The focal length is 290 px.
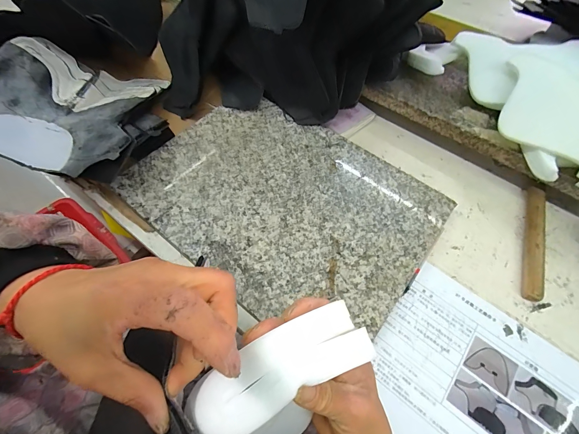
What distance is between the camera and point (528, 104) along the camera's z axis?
16.25 inches

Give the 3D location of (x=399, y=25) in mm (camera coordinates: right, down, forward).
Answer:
(159, -277, 423)

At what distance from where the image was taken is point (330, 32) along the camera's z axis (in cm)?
41.0

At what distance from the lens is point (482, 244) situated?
408 mm

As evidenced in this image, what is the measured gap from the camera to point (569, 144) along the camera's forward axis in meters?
0.39

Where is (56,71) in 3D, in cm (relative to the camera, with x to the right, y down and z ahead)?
(-37.8, -23.5, 47.3)

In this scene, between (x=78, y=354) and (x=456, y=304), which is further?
(x=456, y=304)

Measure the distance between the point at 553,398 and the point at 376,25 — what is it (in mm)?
498

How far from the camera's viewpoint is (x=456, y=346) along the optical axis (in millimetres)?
340

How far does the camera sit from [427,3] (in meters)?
0.41

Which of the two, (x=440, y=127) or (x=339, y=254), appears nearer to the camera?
(x=339, y=254)

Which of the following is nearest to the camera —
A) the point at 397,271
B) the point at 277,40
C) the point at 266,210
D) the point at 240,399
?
the point at 240,399

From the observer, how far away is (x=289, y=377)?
177 millimetres

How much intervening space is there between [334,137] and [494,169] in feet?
0.87

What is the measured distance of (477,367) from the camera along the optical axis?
0.33 meters

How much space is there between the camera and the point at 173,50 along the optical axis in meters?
0.53

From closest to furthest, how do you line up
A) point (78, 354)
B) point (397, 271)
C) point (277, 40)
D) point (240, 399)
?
point (78, 354) → point (240, 399) → point (397, 271) → point (277, 40)

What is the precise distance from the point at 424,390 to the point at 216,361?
289mm

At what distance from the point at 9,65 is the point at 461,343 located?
740 millimetres

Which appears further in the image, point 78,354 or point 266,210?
point 266,210

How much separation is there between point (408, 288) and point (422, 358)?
0.264ft

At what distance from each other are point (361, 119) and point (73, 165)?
43.5 cm

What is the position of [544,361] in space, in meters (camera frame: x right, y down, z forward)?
(0.291, 0.165, 0.333)
